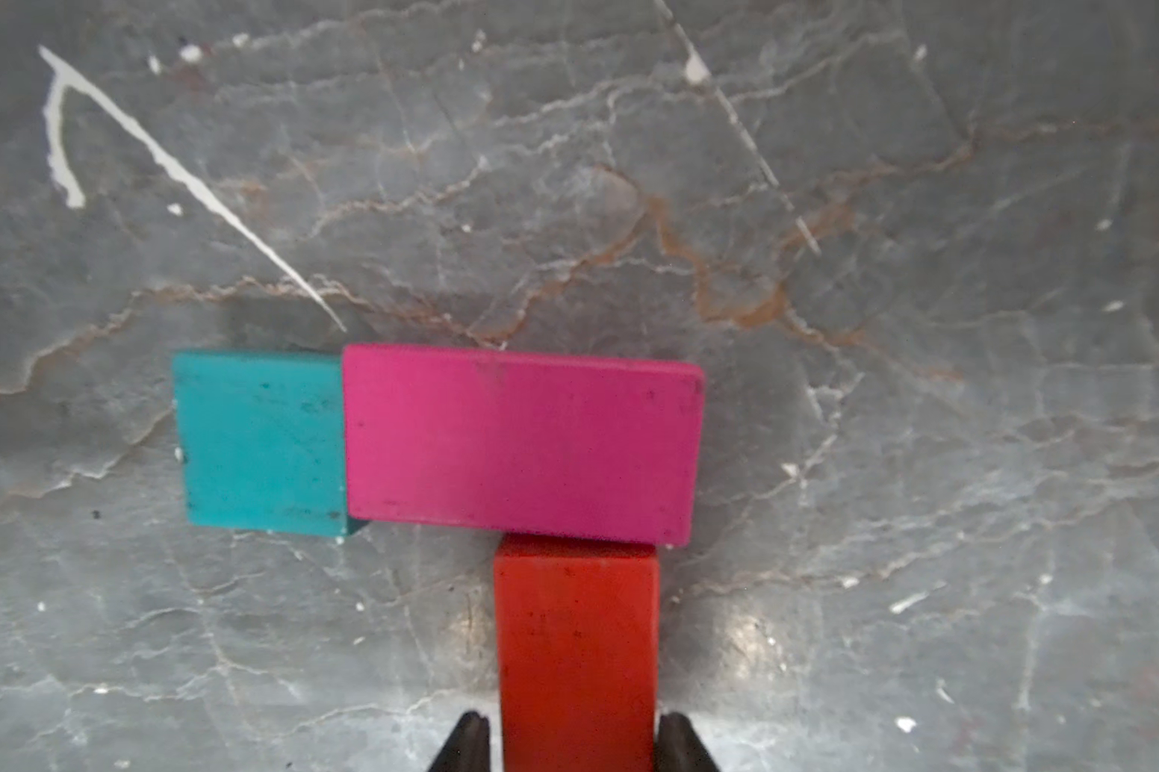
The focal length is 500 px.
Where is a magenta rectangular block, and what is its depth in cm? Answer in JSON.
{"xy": [488, 439], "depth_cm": 8.5}
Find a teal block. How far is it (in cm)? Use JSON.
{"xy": [258, 405], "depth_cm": 8.7}
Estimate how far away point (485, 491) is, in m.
0.087
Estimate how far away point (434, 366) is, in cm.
8.3
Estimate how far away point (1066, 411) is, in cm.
9.3
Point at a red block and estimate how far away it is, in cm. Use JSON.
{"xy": [577, 591], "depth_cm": 8.8}
